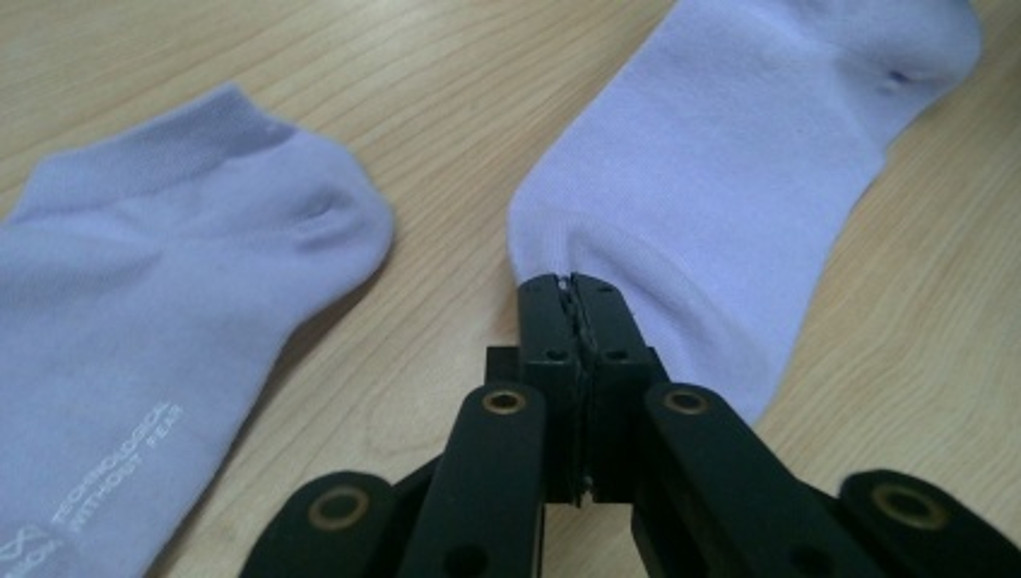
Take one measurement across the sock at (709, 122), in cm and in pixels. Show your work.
Actual size ≈ 8.3 cm
Endpoints: (622, 70), (851, 209)
Apparent size = √((851 - 622)² + (209 - 70)²) = 268 px
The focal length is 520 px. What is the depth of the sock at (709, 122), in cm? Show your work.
Depth = focal length × actual size / apparent size = 520 × 8.3 / 268 = 16.1 cm
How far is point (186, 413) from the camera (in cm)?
12.0
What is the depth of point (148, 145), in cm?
13.5
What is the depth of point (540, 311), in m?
0.090
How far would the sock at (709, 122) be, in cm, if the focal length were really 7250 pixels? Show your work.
Depth = focal length × actual size / apparent size = 7250 × 8.3 / 268 = 224.5 cm
